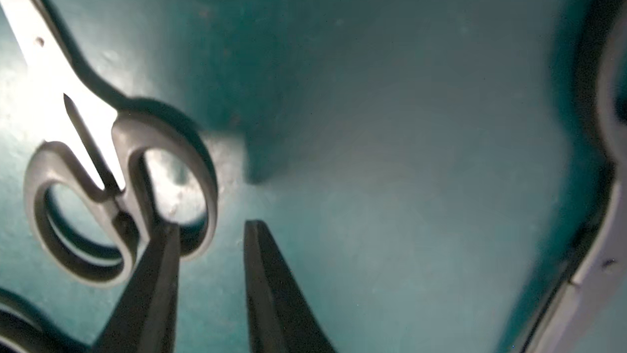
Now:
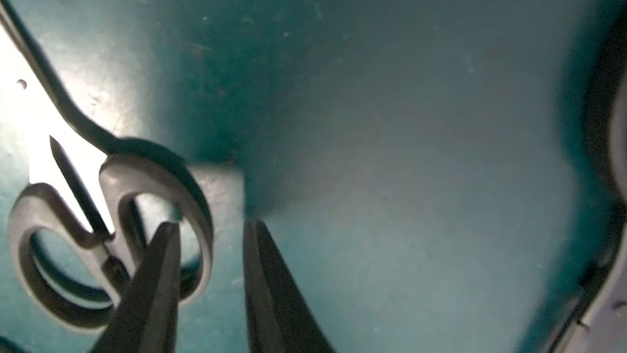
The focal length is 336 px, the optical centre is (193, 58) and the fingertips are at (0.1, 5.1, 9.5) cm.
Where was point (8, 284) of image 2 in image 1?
[23, 242]
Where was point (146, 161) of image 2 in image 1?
[155, 119]
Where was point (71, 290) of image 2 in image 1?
[82, 247]
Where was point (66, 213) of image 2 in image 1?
[79, 169]
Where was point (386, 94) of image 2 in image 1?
[383, 56]
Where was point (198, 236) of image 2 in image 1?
[204, 194]
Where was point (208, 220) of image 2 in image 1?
[213, 179]
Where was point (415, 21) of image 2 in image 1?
out of view
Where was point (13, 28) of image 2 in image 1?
out of view
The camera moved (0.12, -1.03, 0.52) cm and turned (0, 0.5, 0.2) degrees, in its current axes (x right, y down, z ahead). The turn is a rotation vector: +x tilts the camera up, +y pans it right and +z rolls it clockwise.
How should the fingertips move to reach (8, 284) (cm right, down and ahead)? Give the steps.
In image 1: (23, 242)
Lens distortion: small
Corrected for the turn = (23, 242) rotated by (0, -0.5, -0.2) degrees = (20, 243)
Parallax in y = 243 - 284 = -41 px
Pixels from centre = 243 - 58 = 185 px
Depth = (focal length * move down - pixels from centre * move ahead) / parallax = (336 * (-1.03) - 185 * 0.52) / (-41) = (-346.08 - 96.2) / (-41) = -442.28 / (-41) = 10.8 cm
Right of the camera ~ -6.0 cm
Down from the camera ~ 6.8 cm
From the fingertips = (right, down, depth) - fingertips = (-6.0, 6.8, 10.8) - (0.1, 5.1, 9.5) = (-6.1, 1.7, 1.3) cm
Between the fingers? no
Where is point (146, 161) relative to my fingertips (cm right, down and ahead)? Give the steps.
In image 1: (155, 119)
Lens distortion: small
Corrected for the turn = (155, 119) rotated by (0, -0.5, -0.2) degrees = (152, 119)
Parallax in y = 119 - 161 = -42 px
Pixels from centre = 119 - 58 = 61 px
Depth = (focal length * move down - pixels from centre * move ahead) / parallax = (336 * (-1.03) - 61 * 0.52) / (-42) = (-346.08 - 31.72) / (-42) = -377.8 / (-42) = 9.0 cm
Right of the camera ~ -1.2 cm
Down from the camera ~ 2.6 cm
From the fingertips = (right, down, depth) - fingertips = (-1.2, 2.6, 9.0) - (0.1, 5.1, 9.5) = (-1.3, -2.5, -0.5) cm
Between the fingers? no
